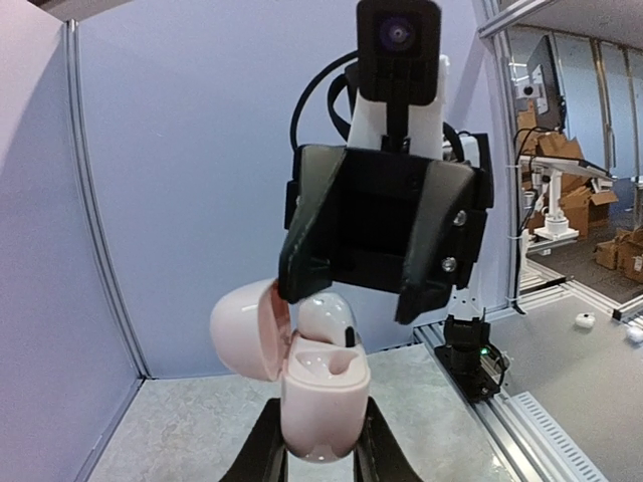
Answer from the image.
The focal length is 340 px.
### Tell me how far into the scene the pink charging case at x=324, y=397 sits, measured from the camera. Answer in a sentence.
In this image, the depth of the pink charging case at x=324, y=397 is roughly 6.4 cm.

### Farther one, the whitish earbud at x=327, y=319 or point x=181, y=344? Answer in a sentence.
Between the whitish earbud at x=327, y=319 and point x=181, y=344, the greater distance from the camera belongs to point x=181, y=344.

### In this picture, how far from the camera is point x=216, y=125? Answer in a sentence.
The camera is separated from point x=216, y=125 by 69.9 cm.

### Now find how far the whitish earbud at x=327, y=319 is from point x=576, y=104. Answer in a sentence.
From point x=576, y=104 to the whitish earbud at x=327, y=319 it is 505.6 cm.

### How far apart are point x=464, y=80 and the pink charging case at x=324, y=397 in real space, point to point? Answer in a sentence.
The distance of point x=464, y=80 from the pink charging case at x=324, y=397 is about 83.1 cm.

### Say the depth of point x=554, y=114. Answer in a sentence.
The camera sees point x=554, y=114 at a depth of 58.5 cm.

